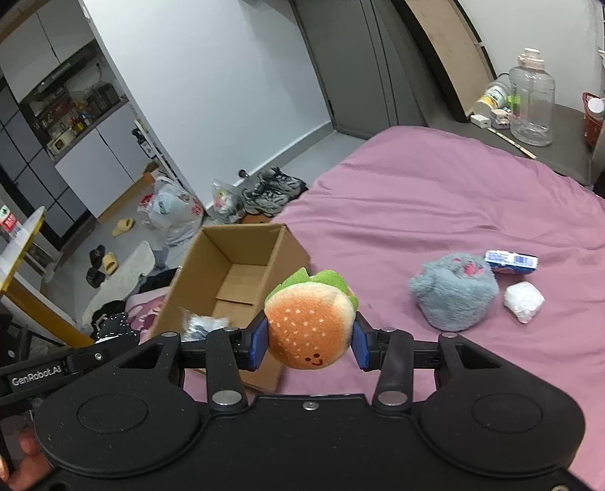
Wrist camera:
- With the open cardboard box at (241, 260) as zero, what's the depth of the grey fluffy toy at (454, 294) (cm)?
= -19.3
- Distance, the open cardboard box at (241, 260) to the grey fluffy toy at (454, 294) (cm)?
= 32.7
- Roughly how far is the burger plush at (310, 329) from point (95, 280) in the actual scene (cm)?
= 189.5
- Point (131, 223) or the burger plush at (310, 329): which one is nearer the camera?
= burger plush at (310, 329)
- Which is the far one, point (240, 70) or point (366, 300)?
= point (240, 70)
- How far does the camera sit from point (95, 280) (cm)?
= 140.9
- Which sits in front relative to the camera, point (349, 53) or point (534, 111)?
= point (534, 111)
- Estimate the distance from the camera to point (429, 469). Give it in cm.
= 3.5
